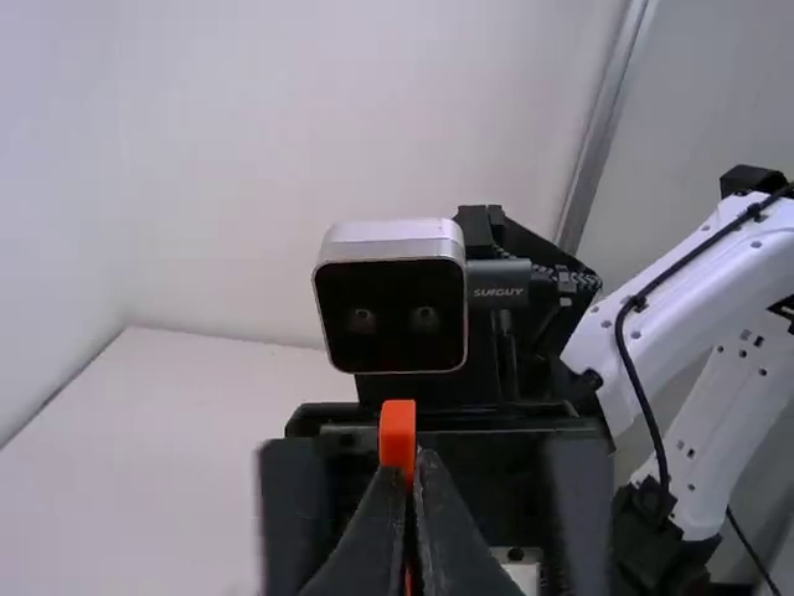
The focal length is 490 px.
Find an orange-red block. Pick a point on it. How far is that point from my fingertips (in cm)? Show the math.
Where the fingertips would meet: at (410, 478), depth ≈ 9.5 cm
Orange-red block: at (397, 432), depth ≈ 7.5 cm
Forward = object depth - fingertip depth = 7.5 - 9.5 = -2.0 cm
Right of the fingertips ≈ -0.2 cm
Down from the fingertips ≈ -1.4 cm
Straight-line distance = √(forward² + right² + down²) = √((-2.0)² + (-0.2)² + (-1.4)²) = 2.4 cm
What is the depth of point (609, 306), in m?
0.308
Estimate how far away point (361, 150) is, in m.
0.823
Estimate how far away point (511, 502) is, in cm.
15.9
